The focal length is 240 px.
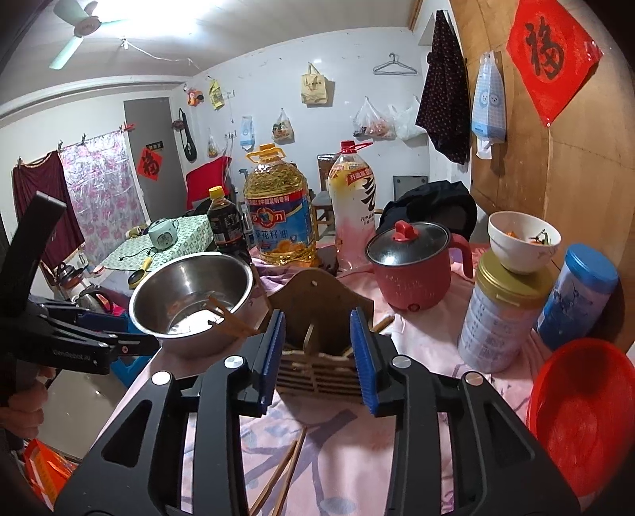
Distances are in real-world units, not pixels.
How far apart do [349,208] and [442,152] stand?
3.149 feet

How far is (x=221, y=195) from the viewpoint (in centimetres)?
52.0

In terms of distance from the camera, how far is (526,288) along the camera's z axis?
0.224 meters

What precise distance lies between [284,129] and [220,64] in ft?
4.078

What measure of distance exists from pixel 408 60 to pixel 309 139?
133.5cm

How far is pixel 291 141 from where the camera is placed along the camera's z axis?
240.2cm

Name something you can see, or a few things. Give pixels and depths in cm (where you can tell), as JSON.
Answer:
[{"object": "steel bowl", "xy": [190, 298], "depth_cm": 53.2}, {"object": "red basket", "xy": [583, 417]}, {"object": "red lidded pot", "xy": [412, 262], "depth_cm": 38.1}, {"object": "slatted wooden utensil holder", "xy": [317, 357], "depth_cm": 26.8}, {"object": "blue canister", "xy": [575, 294]}]

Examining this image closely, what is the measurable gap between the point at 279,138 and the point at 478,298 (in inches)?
99.19

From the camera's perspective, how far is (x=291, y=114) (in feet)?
7.371

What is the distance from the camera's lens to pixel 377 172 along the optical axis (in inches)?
93.83

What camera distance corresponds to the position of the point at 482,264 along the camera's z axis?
11.34 inches

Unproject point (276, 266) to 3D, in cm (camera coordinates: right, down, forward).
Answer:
(-10.7, 3.1, 63.0)

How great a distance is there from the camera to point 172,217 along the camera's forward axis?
2.637 meters

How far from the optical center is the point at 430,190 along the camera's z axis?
2.569ft

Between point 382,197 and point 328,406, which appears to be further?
point 382,197

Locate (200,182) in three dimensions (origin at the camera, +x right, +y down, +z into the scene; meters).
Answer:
(-1.403, -0.857, 2.595)

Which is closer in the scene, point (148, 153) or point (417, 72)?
point (417, 72)

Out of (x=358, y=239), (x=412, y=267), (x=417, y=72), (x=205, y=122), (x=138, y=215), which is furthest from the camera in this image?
(x=205, y=122)
